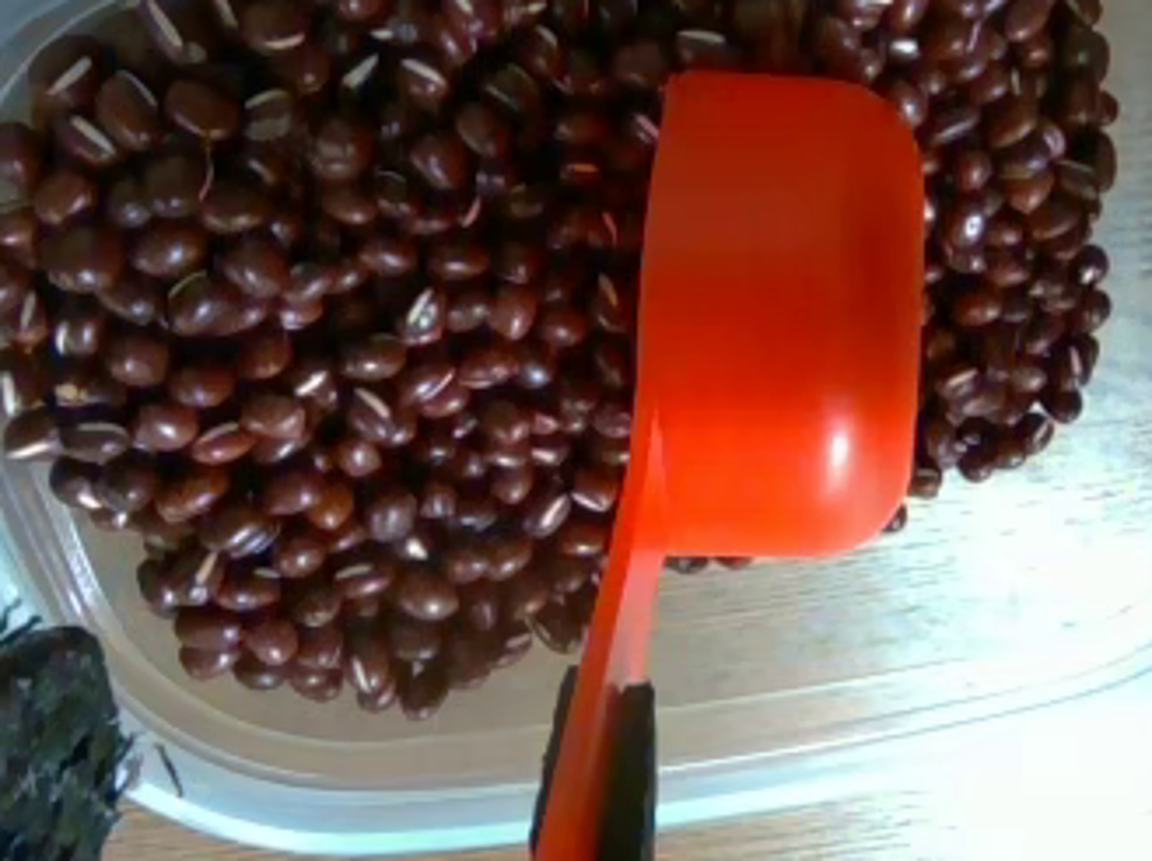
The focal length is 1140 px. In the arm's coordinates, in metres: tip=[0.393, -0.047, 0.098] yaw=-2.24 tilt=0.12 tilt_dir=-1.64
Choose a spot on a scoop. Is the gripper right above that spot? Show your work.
Scoop: at (775, 400)
Where the gripper would land: (648, 500)
Error right in the picture ≈ 0.013 m
Error up in the picture ≈ 0.012 m
Picture right, in the arm's axes = (cos(yaw), sin(yaw)) = (cos(-2.24), sin(-2.24)) = (-0.620, -0.784)
Picture up, in the arm's axes = (-sin(yaw), cos(yaw)) = (0.784, -0.620)
Move = error right * picture right + error up * picture up = 0.013 * (-0.620, -0.784) + 0.012 * (0.784, -0.620) = (0.001, -0.018) m
New position = tip + move = (0.393, -0.047) + (0.001, -0.018) = (0.394, -0.065) m
Distance to move = sqrt(0.001^2 + (-0.018)^2) = 0.018 m
Lined up (within 0.02 m)? 0.018 < 0.02, so yes
